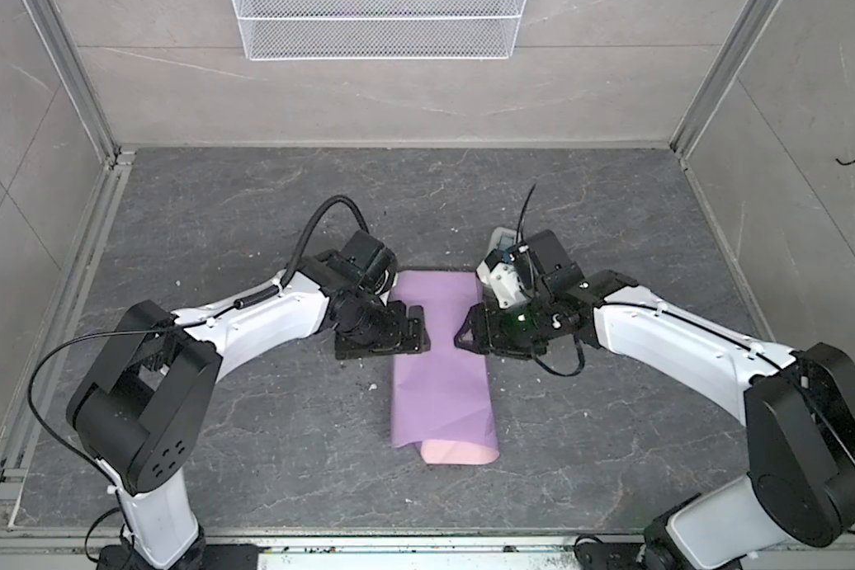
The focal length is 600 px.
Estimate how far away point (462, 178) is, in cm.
118.0
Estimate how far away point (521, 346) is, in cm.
78.8
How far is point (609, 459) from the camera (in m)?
0.848
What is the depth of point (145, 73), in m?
1.119
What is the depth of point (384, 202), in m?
1.140
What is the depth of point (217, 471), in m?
0.837
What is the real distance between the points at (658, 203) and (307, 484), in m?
0.811
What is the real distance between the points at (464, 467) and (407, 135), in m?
0.657
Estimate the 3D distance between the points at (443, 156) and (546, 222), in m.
0.244
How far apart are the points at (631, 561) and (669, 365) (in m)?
0.363
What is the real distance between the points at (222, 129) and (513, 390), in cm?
75.4
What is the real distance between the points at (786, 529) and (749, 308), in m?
0.675
